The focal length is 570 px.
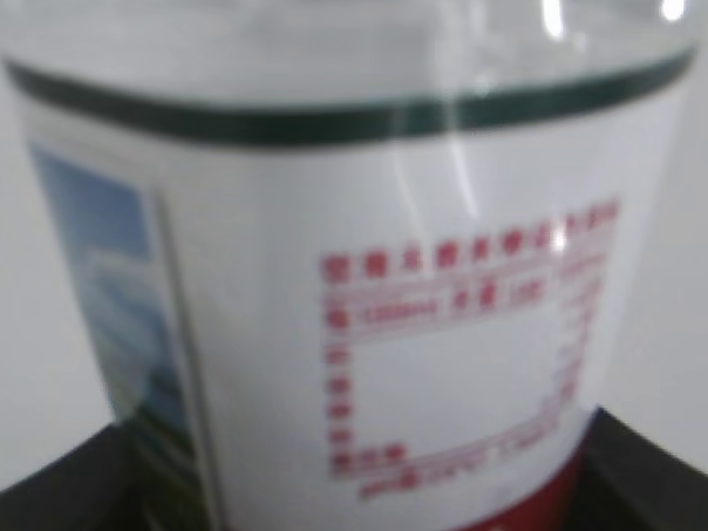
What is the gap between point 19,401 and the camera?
355 millimetres

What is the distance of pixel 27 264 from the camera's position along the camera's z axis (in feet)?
1.17

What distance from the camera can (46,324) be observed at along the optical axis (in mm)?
357

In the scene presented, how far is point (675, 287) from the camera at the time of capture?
1.008ft

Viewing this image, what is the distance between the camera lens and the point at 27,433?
0.35 meters

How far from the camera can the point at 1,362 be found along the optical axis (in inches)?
14.07

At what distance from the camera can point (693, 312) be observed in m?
0.30

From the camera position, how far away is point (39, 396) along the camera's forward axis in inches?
13.98

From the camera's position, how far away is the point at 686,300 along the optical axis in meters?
0.31
